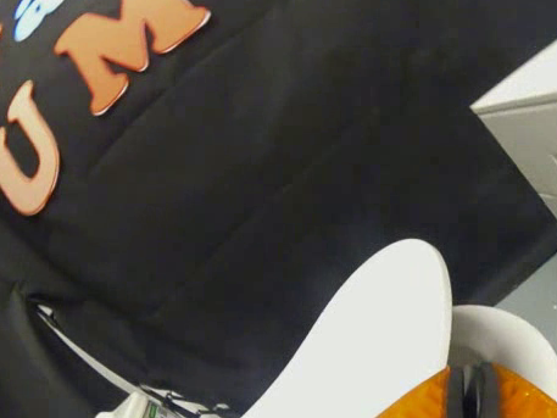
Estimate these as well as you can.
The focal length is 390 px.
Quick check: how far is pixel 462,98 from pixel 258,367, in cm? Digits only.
123
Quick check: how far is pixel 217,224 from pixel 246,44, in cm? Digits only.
57
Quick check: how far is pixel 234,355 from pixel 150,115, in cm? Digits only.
90
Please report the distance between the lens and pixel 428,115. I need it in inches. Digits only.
41
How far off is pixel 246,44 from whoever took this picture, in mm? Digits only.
1022
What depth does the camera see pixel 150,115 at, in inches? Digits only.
43
